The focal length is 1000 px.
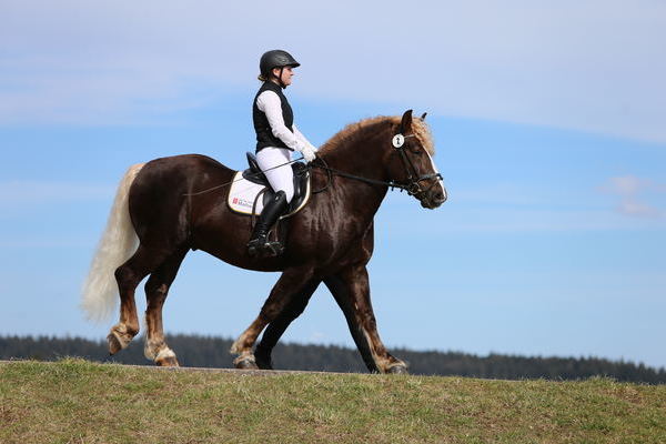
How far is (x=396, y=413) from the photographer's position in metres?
11.8

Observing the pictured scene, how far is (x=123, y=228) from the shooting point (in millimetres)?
14547

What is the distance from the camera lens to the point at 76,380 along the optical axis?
12.5 meters

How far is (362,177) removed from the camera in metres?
13.4

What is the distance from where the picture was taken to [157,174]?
14.2m

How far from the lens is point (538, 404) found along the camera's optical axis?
12570mm

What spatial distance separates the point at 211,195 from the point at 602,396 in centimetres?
586

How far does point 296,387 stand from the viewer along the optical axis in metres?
12.3

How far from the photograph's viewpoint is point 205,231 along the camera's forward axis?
13.6 m

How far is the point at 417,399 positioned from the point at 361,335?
6.03 ft

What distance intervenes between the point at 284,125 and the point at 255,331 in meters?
2.74

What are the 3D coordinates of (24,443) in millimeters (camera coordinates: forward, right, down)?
(11148, -3432, 2468)

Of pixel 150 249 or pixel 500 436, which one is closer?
pixel 500 436

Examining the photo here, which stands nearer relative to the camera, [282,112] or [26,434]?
[26,434]

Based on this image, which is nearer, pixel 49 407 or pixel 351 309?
pixel 49 407

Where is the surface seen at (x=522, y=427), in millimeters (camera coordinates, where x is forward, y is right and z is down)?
(11953, 2261, 2460)

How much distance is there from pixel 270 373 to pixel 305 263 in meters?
1.49

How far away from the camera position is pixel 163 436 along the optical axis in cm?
1116

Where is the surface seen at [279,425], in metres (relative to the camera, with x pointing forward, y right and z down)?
(11.39, -0.61, 2.32)

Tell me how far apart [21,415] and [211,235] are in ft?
11.3

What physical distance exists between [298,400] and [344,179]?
311cm
